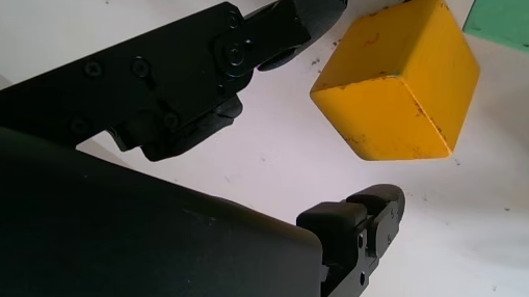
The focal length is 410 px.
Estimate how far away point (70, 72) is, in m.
0.07
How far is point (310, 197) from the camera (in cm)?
36.7
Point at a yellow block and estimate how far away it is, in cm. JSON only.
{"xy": [394, 89], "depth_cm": 14.9}
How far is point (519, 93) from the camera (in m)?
0.18
